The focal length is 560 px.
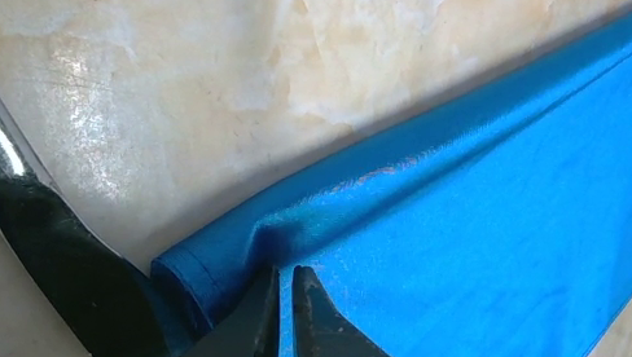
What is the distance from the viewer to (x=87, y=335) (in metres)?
0.113

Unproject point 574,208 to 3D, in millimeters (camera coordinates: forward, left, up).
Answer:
(308, -139, -17)

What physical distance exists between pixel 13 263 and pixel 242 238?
50mm

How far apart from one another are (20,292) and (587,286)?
35.2 centimetres

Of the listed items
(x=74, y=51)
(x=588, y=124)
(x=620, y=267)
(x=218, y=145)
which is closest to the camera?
(x=74, y=51)

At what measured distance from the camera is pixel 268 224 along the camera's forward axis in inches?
5.40

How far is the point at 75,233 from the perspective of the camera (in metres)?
0.107

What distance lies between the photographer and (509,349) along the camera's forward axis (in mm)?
293

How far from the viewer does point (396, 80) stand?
17.3cm

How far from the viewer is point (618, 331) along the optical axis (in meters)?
0.465

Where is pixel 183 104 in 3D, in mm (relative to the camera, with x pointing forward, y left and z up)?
(121, 29, 16)

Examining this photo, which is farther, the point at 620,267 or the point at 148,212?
the point at 620,267

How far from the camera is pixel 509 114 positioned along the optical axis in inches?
8.43

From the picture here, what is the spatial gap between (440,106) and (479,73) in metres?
0.027

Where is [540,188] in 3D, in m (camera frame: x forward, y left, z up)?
(0.267, -0.104, -0.005)

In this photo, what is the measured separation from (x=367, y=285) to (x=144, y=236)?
8.6 centimetres

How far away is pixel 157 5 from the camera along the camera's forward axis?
0.112m

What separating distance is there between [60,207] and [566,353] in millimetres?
355

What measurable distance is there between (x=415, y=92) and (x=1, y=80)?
12.3 cm

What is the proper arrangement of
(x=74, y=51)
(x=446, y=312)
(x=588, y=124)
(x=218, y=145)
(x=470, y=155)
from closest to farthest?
(x=74, y=51), (x=218, y=145), (x=470, y=155), (x=446, y=312), (x=588, y=124)

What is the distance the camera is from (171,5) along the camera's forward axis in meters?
0.114

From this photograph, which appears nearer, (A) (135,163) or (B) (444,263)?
(A) (135,163)

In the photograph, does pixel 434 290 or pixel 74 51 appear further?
pixel 434 290
